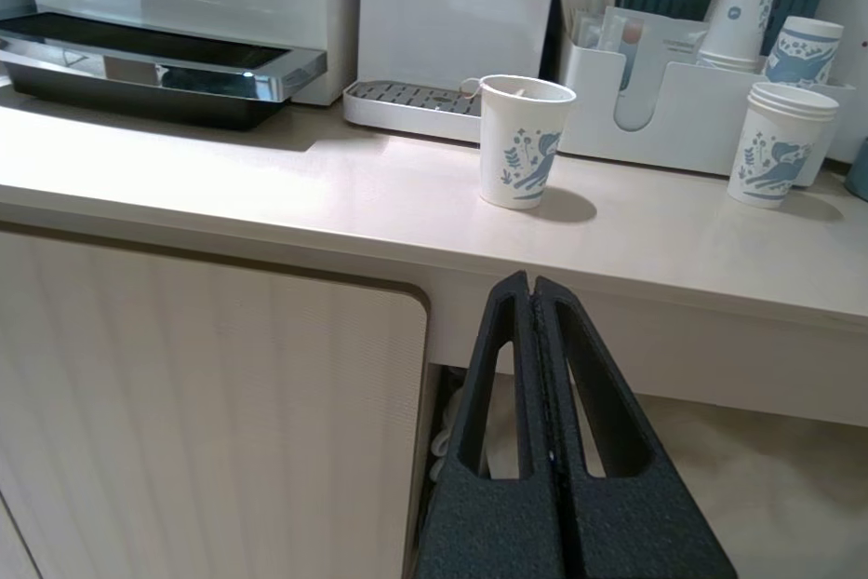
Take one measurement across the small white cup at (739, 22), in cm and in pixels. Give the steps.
Physical span ≈ 5.7 cm
Edge pixels: (709, 15), (765, 28)
Apparent span = sqrt((765 - 709)^2 + (28 - 15)^2) = 57 px
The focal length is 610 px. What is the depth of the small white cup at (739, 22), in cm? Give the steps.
Distance from the camera = focal length * physical span / apparent span = 610 * 5.7 / 57 = 61.0 cm
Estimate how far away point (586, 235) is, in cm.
46.6
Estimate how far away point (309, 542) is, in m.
0.599
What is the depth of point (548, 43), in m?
0.640
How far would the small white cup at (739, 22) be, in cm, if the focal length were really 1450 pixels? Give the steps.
Distance from the camera = focal length * physical span / apparent span = 1450 * 5.7 / 57 = 145.0 cm
